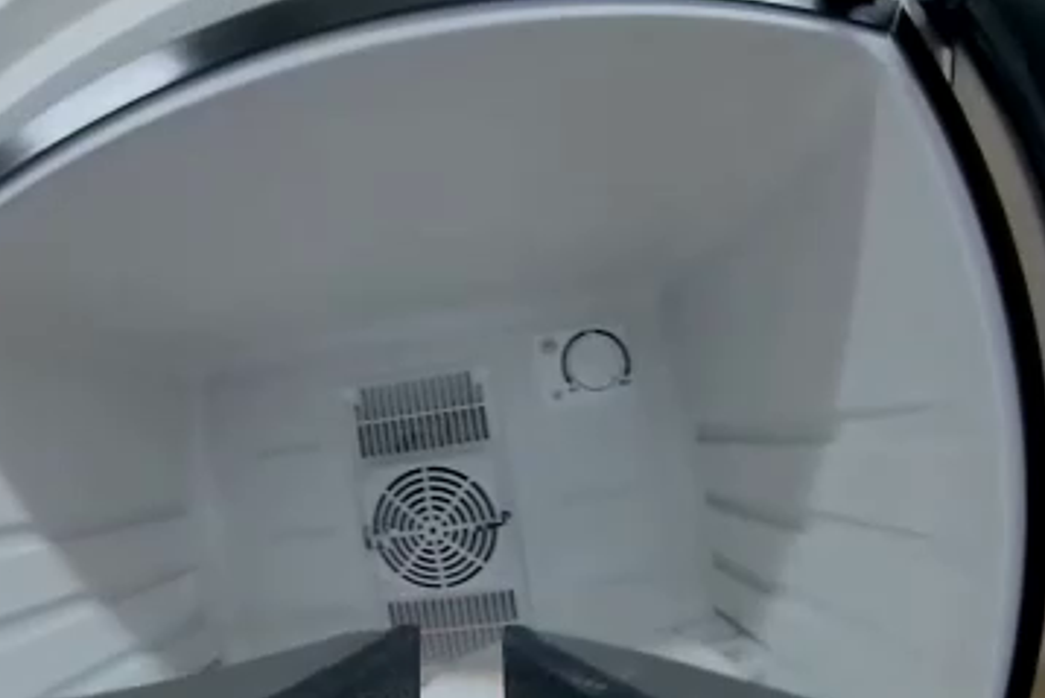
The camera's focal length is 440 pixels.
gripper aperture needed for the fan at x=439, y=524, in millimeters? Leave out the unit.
81

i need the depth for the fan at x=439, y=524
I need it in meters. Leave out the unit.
0.281

